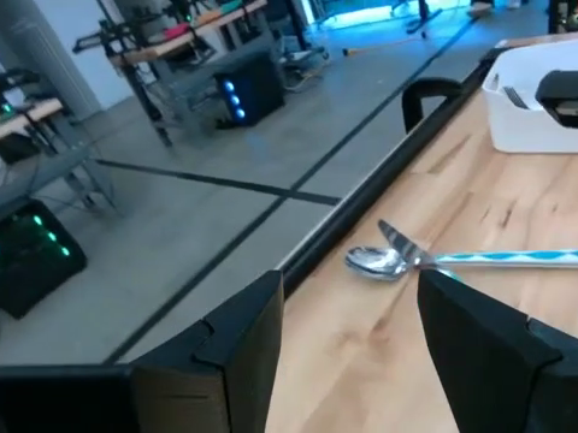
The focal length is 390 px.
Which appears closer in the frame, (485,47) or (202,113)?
(485,47)

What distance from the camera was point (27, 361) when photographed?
6.031ft

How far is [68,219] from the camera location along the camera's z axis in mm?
3015

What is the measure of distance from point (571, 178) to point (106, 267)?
2.33 metres

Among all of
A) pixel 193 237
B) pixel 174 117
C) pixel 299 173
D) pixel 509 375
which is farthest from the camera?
pixel 174 117

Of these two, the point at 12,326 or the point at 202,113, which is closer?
the point at 12,326

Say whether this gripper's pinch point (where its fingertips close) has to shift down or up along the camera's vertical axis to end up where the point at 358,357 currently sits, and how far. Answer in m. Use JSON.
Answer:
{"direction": "down", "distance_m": 0.092}

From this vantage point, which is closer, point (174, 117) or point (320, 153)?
point (320, 153)

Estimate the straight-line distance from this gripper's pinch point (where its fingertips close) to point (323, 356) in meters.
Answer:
0.23

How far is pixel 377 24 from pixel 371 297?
480.0 centimetres

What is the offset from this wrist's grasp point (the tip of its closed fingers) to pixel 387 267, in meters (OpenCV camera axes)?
(0.073, 0.027, 0.245)

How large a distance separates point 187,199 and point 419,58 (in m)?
2.26

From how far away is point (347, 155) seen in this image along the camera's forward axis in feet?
7.70

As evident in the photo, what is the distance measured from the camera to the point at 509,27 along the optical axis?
303.9cm

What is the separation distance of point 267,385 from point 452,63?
10.599ft

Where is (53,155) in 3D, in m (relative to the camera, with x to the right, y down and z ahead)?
(-1.516, -0.393, 2.618)

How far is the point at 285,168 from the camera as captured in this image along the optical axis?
2487 mm

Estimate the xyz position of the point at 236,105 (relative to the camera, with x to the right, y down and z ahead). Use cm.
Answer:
(-42.3, -91.2, 324.1)

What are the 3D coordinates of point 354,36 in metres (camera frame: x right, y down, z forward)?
(0.741, -2.020, 4.342)

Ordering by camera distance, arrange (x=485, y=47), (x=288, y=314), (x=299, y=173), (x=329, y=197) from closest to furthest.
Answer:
1. (x=288, y=314)
2. (x=329, y=197)
3. (x=299, y=173)
4. (x=485, y=47)

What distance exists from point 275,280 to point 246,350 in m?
0.03

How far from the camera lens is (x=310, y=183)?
2237 mm

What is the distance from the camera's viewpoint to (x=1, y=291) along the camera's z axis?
2146 mm

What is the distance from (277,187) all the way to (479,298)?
7.404 feet

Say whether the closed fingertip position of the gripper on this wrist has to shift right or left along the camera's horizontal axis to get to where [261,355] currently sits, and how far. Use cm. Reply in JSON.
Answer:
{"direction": "left", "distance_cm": 2.3}

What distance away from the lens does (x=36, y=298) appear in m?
2.23

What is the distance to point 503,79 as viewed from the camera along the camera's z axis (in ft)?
1.61
